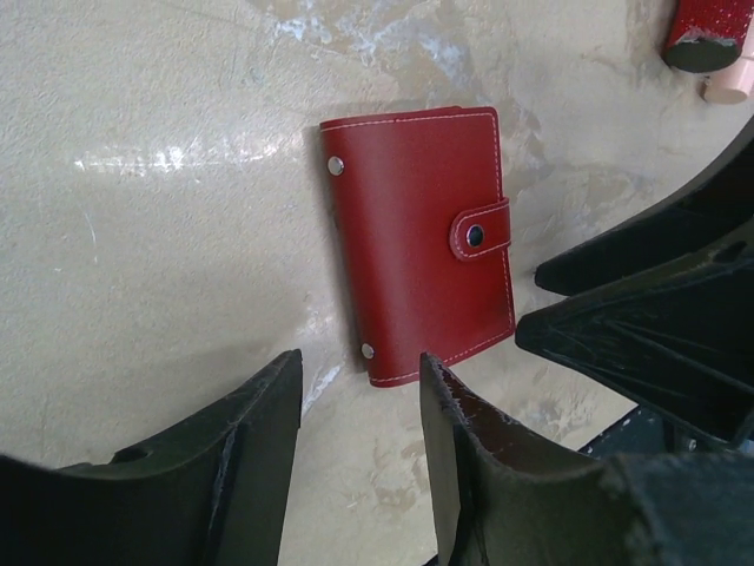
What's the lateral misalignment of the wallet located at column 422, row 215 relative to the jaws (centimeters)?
2.3cm to the right, more or less.
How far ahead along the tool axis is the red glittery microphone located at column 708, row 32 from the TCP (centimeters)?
About 19.5cm.
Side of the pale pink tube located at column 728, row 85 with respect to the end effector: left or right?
Hmm, right.
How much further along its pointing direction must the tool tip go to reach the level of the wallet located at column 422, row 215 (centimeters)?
5.9cm ahead.
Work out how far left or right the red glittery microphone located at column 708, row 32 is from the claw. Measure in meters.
My estimate is 0.192m to the right.
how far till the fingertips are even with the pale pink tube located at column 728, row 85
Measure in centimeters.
21.3cm from the fingertips.
